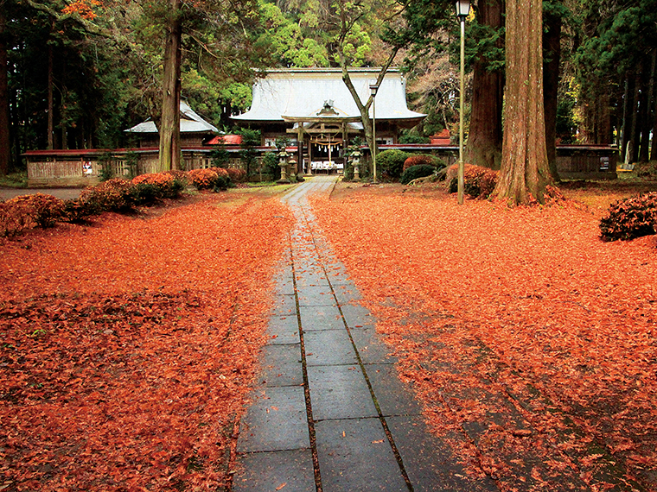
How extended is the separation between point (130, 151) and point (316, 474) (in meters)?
25.3

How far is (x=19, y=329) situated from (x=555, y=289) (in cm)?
463

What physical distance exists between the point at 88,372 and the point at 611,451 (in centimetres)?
299

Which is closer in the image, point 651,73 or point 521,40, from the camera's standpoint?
point 521,40

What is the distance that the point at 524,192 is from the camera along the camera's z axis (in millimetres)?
10461

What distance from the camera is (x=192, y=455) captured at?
242cm

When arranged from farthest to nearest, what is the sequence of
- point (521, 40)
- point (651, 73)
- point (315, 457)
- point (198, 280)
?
point (651, 73) > point (521, 40) > point (198, 280) > point (315, 457)

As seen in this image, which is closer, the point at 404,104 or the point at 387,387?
the point at 387,387

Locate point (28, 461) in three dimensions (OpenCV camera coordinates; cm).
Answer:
(-134, 97, 238)

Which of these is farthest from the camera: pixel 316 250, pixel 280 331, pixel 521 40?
pixel 521 40

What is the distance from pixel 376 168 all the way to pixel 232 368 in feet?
70.5

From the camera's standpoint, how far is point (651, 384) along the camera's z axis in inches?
120

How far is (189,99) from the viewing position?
37.4 m

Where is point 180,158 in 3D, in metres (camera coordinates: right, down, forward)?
(-5.06, -3.00, 18.12)

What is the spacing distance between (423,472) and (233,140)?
114 ft

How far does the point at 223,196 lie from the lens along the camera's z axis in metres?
17.1

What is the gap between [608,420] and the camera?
2.68 metres

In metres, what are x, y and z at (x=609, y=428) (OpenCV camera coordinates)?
(1.38, 0.90, 2.60)

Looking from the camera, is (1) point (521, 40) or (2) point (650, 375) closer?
(2) point (650, 375)

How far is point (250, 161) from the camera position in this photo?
2503 centimetres

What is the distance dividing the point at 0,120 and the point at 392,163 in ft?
61.1

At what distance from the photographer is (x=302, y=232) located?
9.48m

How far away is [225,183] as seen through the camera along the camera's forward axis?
1989cm
